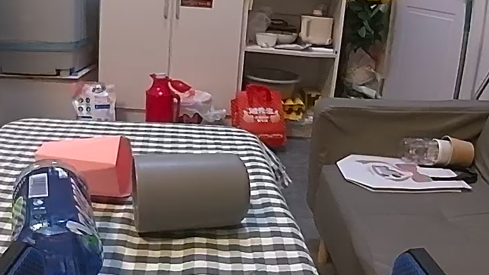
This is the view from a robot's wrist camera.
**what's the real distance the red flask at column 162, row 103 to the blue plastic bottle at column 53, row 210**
141.2 centimeters

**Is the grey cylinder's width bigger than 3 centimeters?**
yes

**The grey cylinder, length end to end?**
10.1 centimeters

